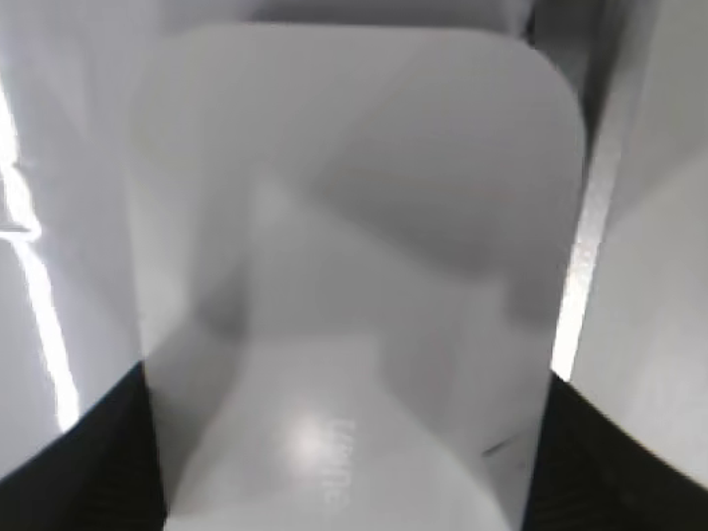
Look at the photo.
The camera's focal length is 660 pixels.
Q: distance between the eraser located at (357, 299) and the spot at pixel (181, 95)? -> About 3.7 cm.
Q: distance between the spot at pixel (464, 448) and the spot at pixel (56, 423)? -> About 10.0 cm.
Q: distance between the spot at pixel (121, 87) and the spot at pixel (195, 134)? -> About 3.4 cm.
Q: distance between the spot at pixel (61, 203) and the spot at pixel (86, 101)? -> About 2.2 cm.
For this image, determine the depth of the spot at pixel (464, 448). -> About 10.4 cm.
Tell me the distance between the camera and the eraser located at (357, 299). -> About 9.5 cm.
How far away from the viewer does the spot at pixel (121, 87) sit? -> About 11.4 cm.
